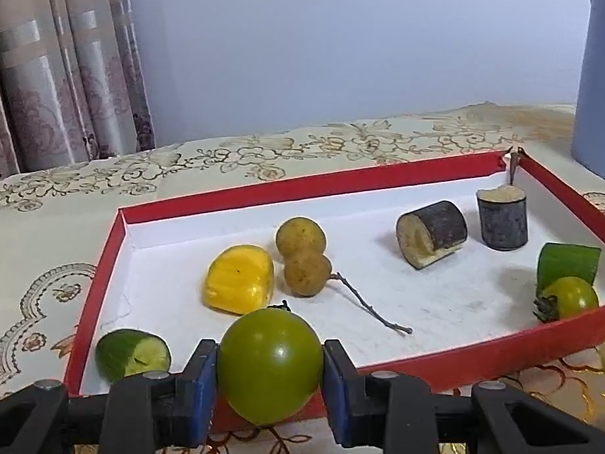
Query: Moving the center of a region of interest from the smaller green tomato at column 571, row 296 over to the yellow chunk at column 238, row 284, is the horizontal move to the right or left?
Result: Left
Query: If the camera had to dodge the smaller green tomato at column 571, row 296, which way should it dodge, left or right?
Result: Left
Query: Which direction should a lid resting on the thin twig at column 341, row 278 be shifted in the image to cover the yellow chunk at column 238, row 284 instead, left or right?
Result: Left
